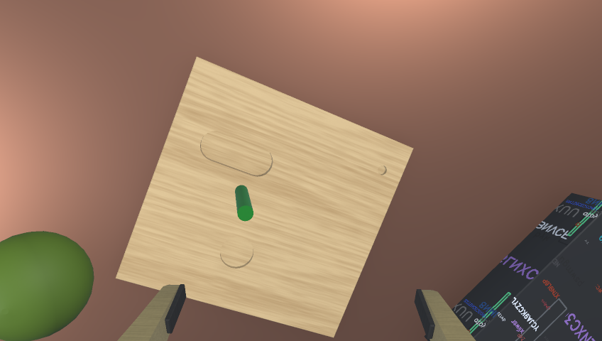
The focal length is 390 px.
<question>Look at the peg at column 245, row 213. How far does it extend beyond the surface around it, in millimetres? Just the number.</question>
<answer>61</answer>
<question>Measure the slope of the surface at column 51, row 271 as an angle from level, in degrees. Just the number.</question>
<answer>50</answer>
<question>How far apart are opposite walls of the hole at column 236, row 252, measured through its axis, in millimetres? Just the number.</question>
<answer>25</answer>
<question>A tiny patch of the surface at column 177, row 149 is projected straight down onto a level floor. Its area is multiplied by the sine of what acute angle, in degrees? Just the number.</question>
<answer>90</answer>
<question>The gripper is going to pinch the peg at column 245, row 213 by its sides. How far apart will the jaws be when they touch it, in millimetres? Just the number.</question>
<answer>9</answer>
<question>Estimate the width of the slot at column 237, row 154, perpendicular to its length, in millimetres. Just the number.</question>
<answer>22</answer>
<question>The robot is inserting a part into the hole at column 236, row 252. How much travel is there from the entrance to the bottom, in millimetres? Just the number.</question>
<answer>3</answer>
